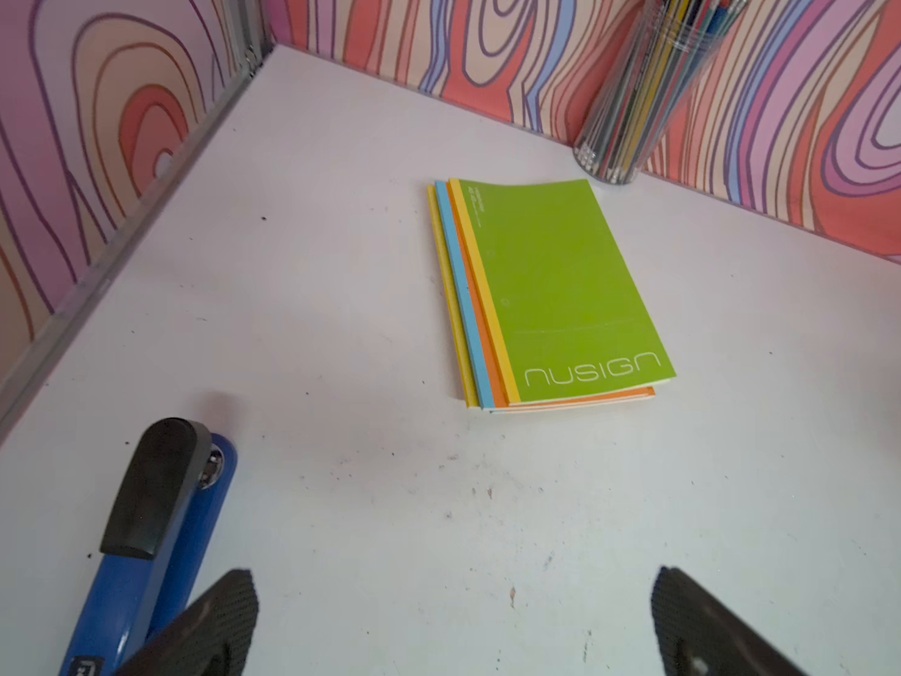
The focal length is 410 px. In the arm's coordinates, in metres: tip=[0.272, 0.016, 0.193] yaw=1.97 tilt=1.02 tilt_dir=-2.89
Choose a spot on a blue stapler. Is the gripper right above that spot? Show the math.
Blue stapler: at (158, 527)
Spot straight below the gripper: (379, 609)
Gap right in the image ≈ -0.111 m
Gap up in the image ≈ 0.030 m
Image right, in the arm's axes = (cos(yaw), sin(yaw)) = (cos(1.97), sin(1.97)) = (-0.389, 0.921)
Image up, in the arm's axes = (-sin(yaw), cos(yaw)) = (-0.921, -0.389)
Move = gap right * image right + gap up * image up = -0.111 * (-0.389, 0.921) + 0.030 * (-0.921, -0.389) = (0.016, -0.114) m
New position = tip + move = (0.272, 0.016) + (0.016, -0.114) = (0.288, -0.098) m
Length of the move = sqrt(0.016^2 + (-0.114)^2) = 0.115 m
Lined up (within 0.02 m)? 0.115 >= 0.02, so no
